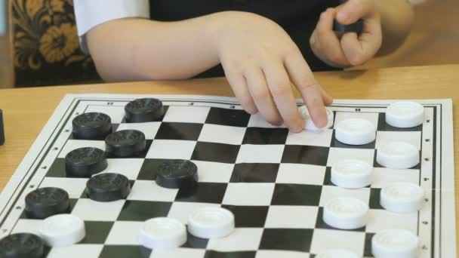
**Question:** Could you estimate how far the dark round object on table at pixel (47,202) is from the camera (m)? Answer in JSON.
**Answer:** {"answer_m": 0.657}

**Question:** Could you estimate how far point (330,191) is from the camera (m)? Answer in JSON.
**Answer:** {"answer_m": 0.673}

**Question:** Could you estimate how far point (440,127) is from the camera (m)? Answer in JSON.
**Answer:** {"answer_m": 0.745}

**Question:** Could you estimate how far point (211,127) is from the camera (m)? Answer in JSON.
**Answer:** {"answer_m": 0.765}

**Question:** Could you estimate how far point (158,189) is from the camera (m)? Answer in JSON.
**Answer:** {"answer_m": 0.683}

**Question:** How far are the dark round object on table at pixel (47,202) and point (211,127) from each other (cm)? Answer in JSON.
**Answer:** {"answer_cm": 15.2}

